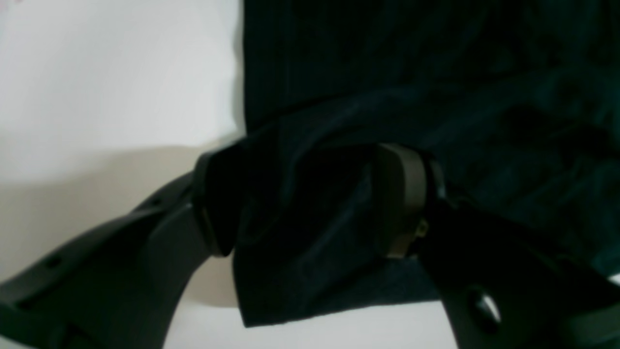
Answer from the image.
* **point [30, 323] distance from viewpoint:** 0.043 metres
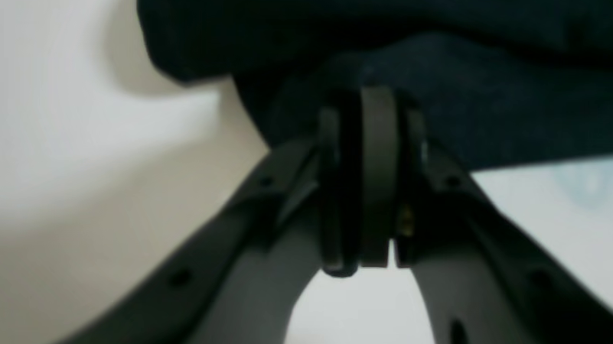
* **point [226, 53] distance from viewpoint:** 0.168 metres
